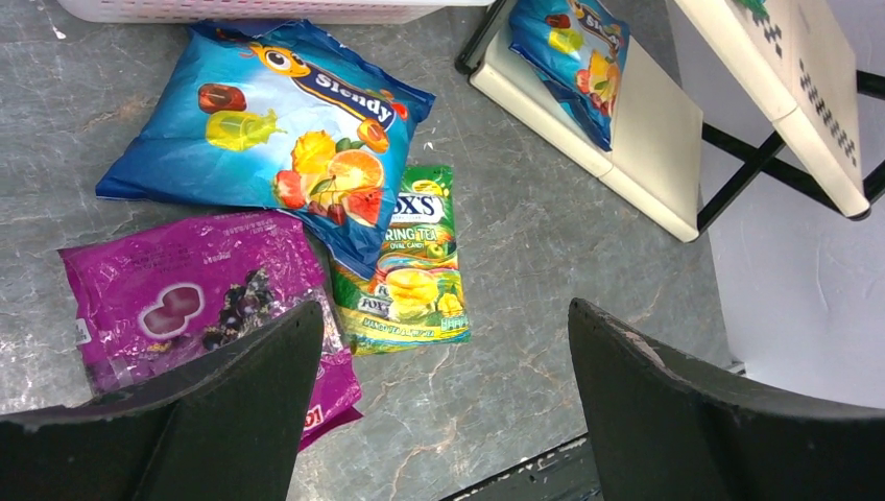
Quick one: fingertip distance to the magenta-purple candy bag at <180, 286>? Measure in centimeters.
Answer:
about 19.0 cm
